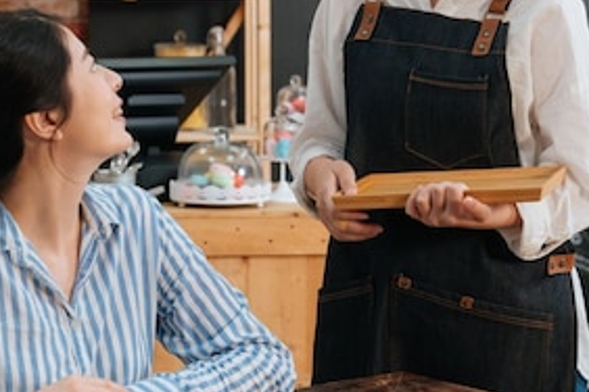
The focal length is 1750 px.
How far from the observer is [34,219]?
7.82 feet

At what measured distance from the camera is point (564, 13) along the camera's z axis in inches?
106

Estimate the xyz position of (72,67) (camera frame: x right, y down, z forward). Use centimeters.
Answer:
(-31, -18, 241)

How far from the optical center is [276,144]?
15.7 feet

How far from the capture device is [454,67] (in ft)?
9.07

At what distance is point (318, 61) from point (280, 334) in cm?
151

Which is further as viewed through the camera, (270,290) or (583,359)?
(270,290)

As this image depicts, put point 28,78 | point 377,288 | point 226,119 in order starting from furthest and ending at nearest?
point 226,119 > point 377,288 > point 28,78

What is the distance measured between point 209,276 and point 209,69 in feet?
5.40

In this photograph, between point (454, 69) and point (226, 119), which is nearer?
point (454, 69)

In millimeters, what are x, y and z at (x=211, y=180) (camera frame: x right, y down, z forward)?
(-205, -39, 4354)

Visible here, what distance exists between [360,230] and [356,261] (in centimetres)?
10

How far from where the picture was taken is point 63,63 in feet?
7.87

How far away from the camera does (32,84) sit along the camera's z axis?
237 cm

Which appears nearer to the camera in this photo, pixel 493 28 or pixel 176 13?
pixel 493 28

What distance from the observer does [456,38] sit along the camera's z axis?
9.12 feet

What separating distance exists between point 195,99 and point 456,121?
69.6 inches

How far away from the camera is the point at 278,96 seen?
5.08 metres

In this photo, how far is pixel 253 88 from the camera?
16.4 feet

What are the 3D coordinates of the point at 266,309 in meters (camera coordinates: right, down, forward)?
(-0.07, 0.28, 4.34)

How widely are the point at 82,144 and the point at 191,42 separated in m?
2.80

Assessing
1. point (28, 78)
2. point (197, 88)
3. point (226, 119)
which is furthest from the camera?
point (226, 119)

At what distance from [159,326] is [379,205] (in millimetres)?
369
